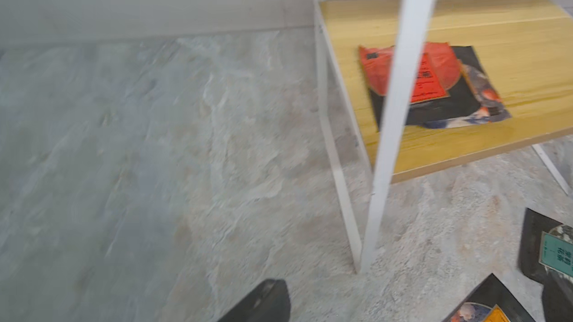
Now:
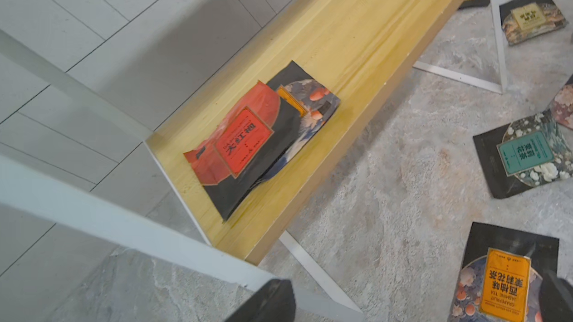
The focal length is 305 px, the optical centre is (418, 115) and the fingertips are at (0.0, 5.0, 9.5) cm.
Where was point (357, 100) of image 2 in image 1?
[520, 126]
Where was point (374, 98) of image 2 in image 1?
[534, 137]
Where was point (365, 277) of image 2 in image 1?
[382, 240]
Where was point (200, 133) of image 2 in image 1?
[372, 38]
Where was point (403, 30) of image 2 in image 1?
out of view
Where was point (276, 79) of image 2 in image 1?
[454, 50]
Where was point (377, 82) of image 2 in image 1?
[541, 126]
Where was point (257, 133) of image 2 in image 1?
[431, 84]
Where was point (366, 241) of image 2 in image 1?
[398, 214]
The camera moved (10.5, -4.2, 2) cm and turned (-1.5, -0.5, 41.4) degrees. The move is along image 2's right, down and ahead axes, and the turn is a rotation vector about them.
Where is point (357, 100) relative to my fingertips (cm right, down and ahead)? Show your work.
Match in image 1: (520, 126)
Lens distortion: small
With the camera's turn undone = (520, 126) rotated by (1.5, 0.5, -41.4) degrees = (502, 47)
Shift in x = 502 - 357 = 145 px
Pixels from centre = 502 - 418 = 84 px
Depth = (focal length · move right - pixels from centre · move ahead) / shift = (305 · 10.5 - 84 · 2) / 145 = (3202.5 - 168) / 145 = 3034.5 / 145 = 20.9 cm
Right of the camera = (x - centre x) · depth / focal length = (357 - 418) · 20.9 / 305 = -4.2 cm
Down from the camera = (y - centre y) · depth / focal length = (100 - 115) · 20.9 / 305 = -1.0 cm
From the fingertips = (right, down, depth) - fingertips = (-4.2, -1.0, 20.9) - (0.0, 5.0, 9.5) = (-4.2, -6.0, 11.4) cm
Would closing now pinch that exact spot? no
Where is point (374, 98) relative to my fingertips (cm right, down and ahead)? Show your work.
Match in image 1: (534, 137)
Lens distortion: small
With the camera's turn undone = (534, 137) rotated by (1.5, 0.5, -41.4) degrees = (520, 46)
Shift in x = 520 - 374 = 146 px
Pixels from centre = 520 - 418 = 102 px
Depth = (focal length · move right - pixels from centre · move ahead) / shift = (305 · 10.5 - 102 · 2) / 146 = (3202.5 - 204) / 146 = 2998.5 / 146 = 20.5 cm
Right of the camera = (x - centre x) · depth / focal length = (374 - 418) · 20.5 / 305 = -3.0 cm
Down from the camera = (y - centre y) · depth / focal length = (98 - 115) · 20.5 / 305 = -1.1 cm
From the fingertips = (right, down, depth) - fingertips = (-3.0, -1.1, 20.5) - (0.0, 5.0, 9.5) = (-3.0, -6.1, 11.0) cm
Would closing now pinch that exact spot? no
